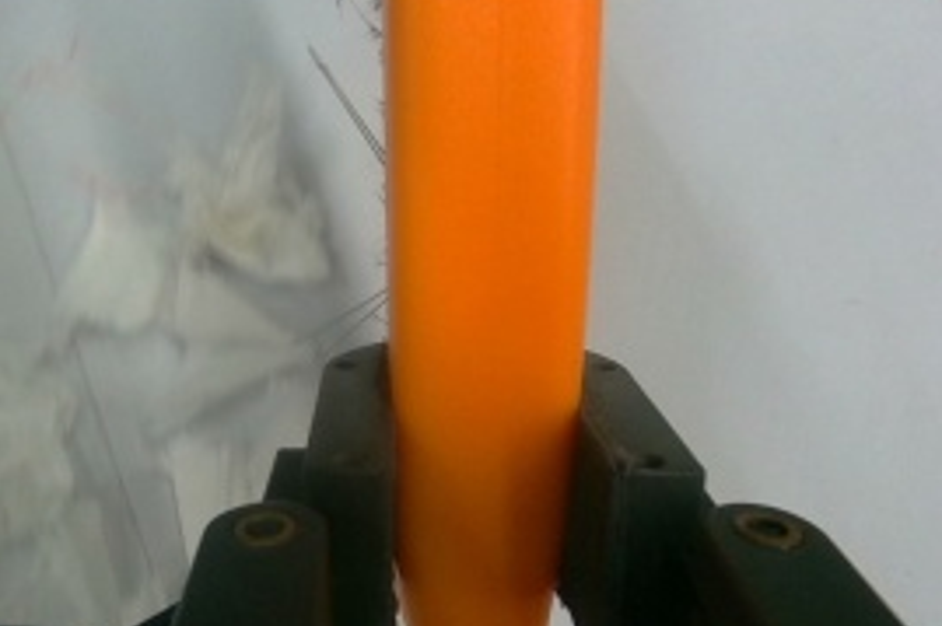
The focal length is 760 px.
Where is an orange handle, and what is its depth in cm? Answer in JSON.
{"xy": [492, 8], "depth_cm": 7.5}
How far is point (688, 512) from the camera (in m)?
0.075
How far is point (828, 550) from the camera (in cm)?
6.8
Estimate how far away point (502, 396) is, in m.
0.085
